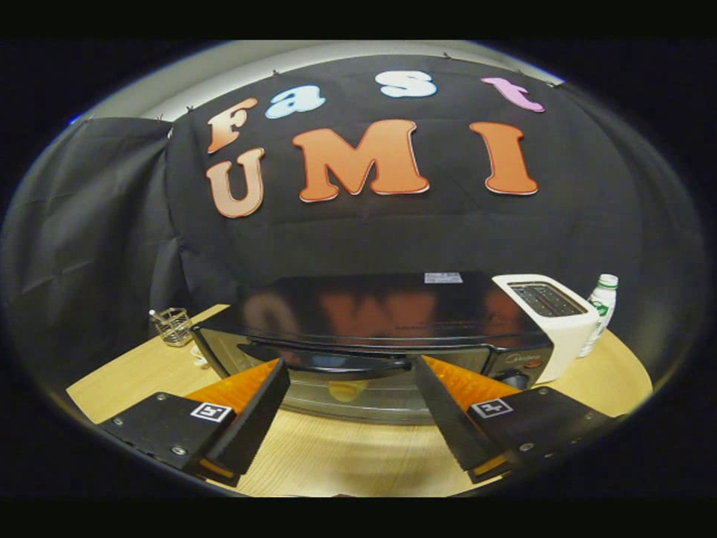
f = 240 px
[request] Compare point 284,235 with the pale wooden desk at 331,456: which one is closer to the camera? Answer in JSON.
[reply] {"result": "pale wooden desk at 331,456"}
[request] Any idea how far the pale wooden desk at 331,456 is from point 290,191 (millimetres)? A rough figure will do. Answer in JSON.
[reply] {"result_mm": 804}
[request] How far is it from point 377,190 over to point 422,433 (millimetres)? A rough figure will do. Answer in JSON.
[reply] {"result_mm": 683}
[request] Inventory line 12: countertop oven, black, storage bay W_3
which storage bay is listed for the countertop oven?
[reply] The countertop oven is listed in storage bay W_3.
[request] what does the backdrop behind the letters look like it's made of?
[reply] black fabric
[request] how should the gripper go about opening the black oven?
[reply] Grip the bar handle along the top of the door and pull it out and down gently.
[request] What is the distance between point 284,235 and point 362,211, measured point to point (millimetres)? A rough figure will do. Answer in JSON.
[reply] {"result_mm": 291}
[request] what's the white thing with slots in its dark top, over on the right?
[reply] a toaster
